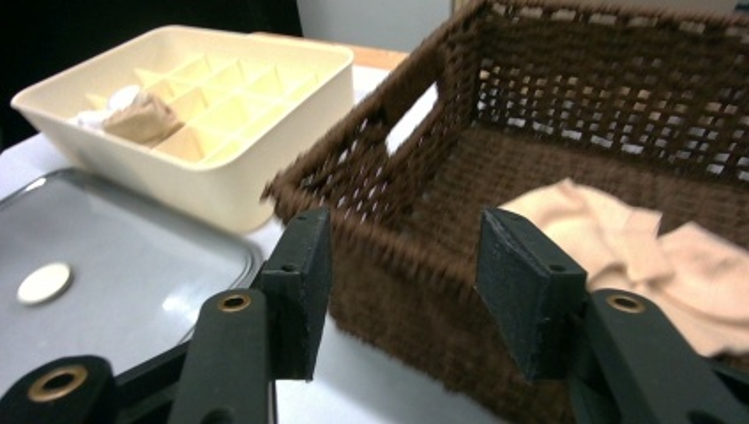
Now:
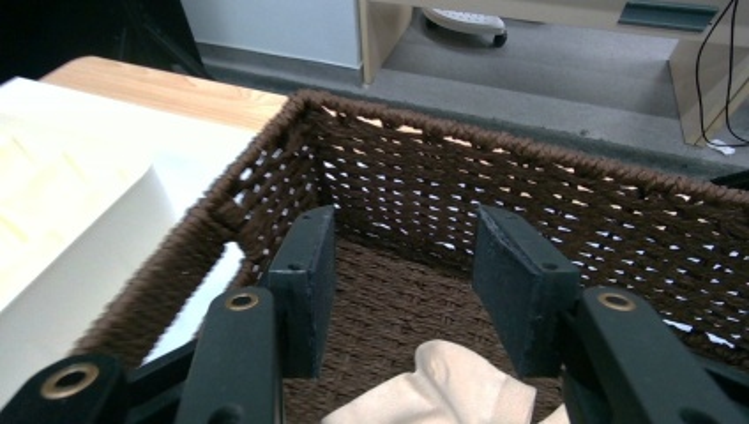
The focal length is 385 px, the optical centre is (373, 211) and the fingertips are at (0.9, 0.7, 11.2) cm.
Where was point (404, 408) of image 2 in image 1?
[554, 205]
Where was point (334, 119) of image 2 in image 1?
[502, 14]
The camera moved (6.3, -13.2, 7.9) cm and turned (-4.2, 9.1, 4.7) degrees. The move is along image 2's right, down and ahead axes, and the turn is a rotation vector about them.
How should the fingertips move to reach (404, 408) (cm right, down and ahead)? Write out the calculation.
Same point in image 1: (554, 205)
Lens distortion: small
With the camera's turn undone = (554, 205) rotated by (4.2, -9.1, -4.7) degrees = (483, 166)
Disparity in y = 166 − 408 = -242 px
Pixels from centre = 166 − 211 = -45 px
Depth = (focal length × move down − pixels from centre × move ahead) ÷ disparity = (385 × (-13.2) − (-45) × 7.9) ÷ (-242) = (-5082 − (-355.5)) ÷ (-242) = -4726.5 ÷ (-242) = 19.5 cm
Right of the camera = (x − centre x) × depth ÷ focal length = (404 − 373) × 19.5 ÷ 385 = 1.6 cm
Down from the camera = (y − centre y) × depth ÷ focal length = (408 − 211) × 19.5 ÷ 385 = 10.0 cm
From the fingertips = (right, down, depth) − fingertips = (1.6, 10.0, 19.5) − (0.9, 0.7, 11.2) = (0.7, 9.3, 8.3) cm
Between the fingers? no
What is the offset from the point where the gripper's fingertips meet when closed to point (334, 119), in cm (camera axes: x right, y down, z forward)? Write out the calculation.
Same point in image 1: (502, 14)
Lens distortion: small
With the camera's turn undone = (502, 14) rotated by (4.2, -9.1, -4.7) degrees = (423, -23)
Disparity in y = -23 − 119 = -142 px
Pixels from centre = -23 − 211 = -234 px
Depth = (focal length × move down − pixels from centre × move ahead) ÷ disparity = (385 × (-13.2) − (-234) × 7.9) ÷ (-142) = (-5082 − (-1848.6)) ÷ (-142) = -3233.4 ÷ (-142) = 22.8 cm
Right of the camera = (x − centre x) × depth ÷ focal length = (334 − 373) × 22.8 ÷ 385 = -2.3 cm
Down from the camera = (y − centre y) × depth ÷ focal length = (119 − 211) × 22.8 ÷ 385 = -5.4 cm
From the fingertips = (right, down, depth) − fingertips = (-2.3, -5.4, 22.8) − (0.9, 0.7, 11.2) = (-3.2, -6.1, 11.6) cm
Between the fingers? no
